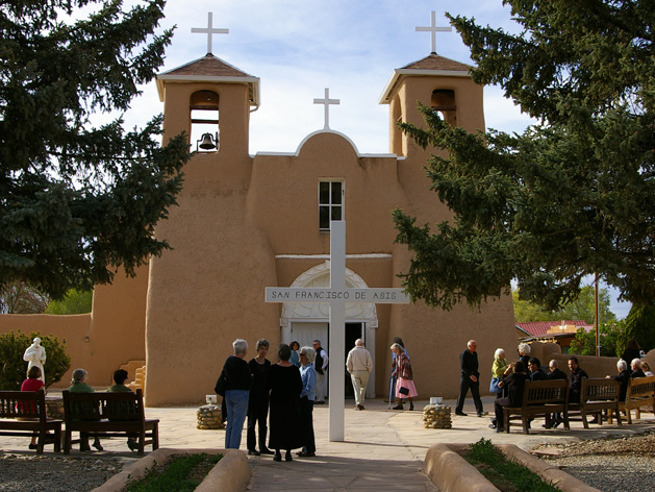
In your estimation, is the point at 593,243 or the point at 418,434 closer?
the point at 593,243

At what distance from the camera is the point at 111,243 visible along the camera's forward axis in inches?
391

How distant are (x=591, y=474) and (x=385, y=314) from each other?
12.3 metres

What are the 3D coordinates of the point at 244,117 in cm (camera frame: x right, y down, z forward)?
(-229, -354, 2082)

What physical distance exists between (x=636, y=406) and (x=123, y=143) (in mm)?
10619

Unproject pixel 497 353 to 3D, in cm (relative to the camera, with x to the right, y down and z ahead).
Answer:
(345, 219, 1556)

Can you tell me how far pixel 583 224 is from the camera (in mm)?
8965

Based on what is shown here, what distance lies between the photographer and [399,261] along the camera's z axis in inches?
798

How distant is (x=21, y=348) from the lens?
20.0 metres

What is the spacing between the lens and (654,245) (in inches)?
386

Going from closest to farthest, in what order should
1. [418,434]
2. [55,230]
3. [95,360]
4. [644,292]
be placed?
[55,230] < [644,292] < [418,434] < [95,360]

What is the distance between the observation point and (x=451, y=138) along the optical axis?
11129 millimetres

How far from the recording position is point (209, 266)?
19741mm

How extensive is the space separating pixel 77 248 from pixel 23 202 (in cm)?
82

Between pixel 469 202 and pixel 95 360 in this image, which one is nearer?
pixel 469 202

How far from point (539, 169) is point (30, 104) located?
19.8 feet

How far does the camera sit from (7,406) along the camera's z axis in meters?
10.4

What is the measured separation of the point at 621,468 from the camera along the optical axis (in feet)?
29.8

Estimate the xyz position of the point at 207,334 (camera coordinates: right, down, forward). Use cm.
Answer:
(-310, 227, 1955)

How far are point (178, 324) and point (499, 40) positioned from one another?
11677 millimetres

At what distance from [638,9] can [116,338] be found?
18588 millimetres

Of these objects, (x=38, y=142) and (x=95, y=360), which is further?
(x=95, y=360)

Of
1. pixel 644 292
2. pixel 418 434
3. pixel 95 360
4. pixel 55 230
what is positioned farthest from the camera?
pixel 95 360
